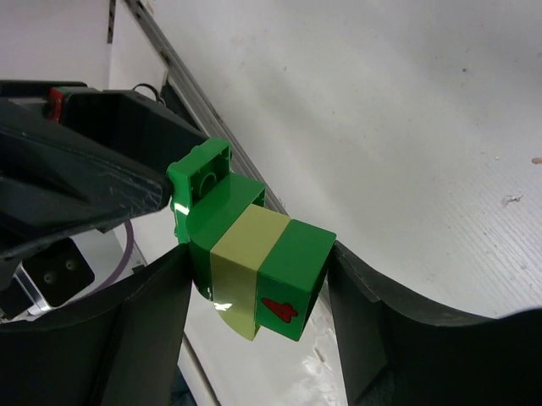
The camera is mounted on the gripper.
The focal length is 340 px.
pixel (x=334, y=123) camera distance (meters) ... 0.296
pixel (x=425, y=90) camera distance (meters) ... 0.231
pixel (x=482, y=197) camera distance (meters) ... 0.222
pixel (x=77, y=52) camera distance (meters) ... 0.613
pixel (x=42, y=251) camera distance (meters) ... 0.228
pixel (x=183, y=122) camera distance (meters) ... 0.197
